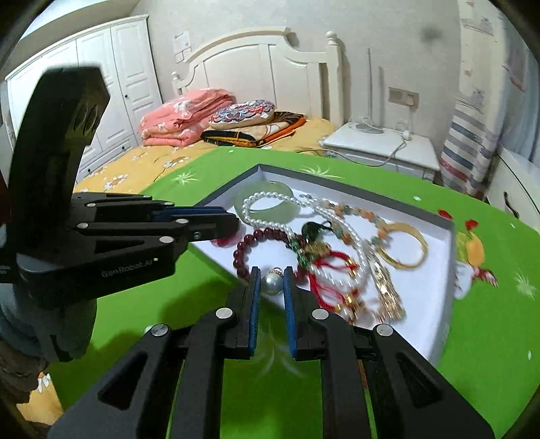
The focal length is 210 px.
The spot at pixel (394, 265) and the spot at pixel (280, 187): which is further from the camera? The spot at pixel (280, 187)
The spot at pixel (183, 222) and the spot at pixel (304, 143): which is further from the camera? The spot at pixel (304, 143)
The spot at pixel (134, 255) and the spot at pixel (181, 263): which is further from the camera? The spot at pixel (181, 263)
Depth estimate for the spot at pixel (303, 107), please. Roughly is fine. 1.15 meters
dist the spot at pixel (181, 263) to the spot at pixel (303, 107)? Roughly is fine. 1.25 meters
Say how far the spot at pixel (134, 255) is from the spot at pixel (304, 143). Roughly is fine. 0.94 meters
